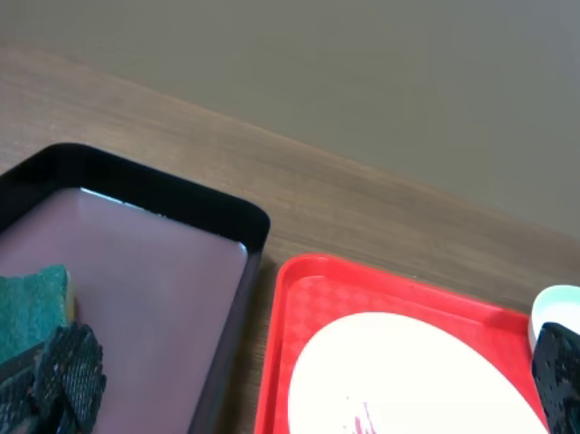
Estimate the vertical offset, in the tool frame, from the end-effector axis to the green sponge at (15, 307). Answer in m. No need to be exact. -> down 0.09
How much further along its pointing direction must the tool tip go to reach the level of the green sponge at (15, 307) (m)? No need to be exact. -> 0.11
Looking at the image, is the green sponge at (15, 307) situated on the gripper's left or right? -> left
